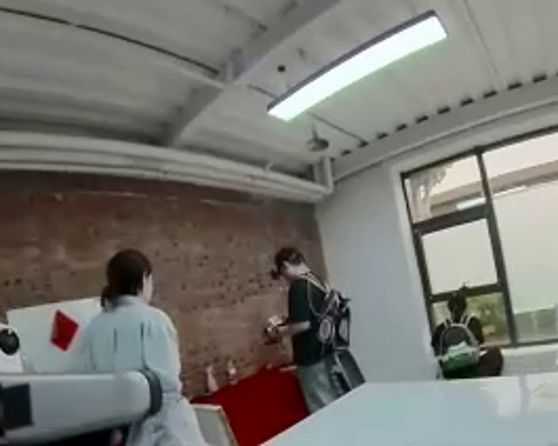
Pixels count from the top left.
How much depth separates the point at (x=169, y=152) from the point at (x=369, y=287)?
about 107 centimeters
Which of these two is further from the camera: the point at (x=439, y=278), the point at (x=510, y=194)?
the point at (x=439, y=278)
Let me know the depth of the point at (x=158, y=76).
about 239 centimeters
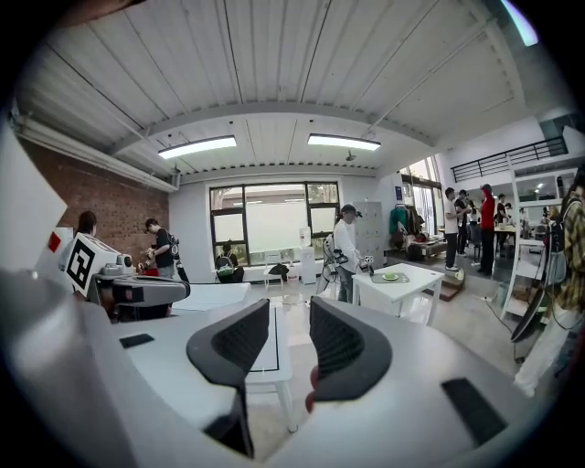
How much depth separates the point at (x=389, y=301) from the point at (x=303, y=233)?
about 227 centimeters
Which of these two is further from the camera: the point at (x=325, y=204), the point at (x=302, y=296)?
the point at (x=325, y=204)
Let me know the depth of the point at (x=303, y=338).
about 142 centimeters
